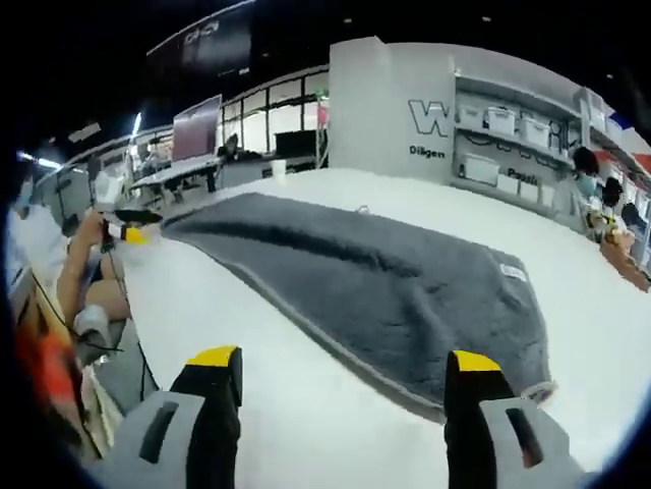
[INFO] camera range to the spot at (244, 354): 6.2 inches
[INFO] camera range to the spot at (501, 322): 6.8 inches
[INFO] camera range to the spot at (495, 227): 18.2 inches
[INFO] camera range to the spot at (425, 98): 78.4 inches
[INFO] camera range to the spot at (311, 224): 15.1 inches
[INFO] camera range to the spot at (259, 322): 7.6 inches
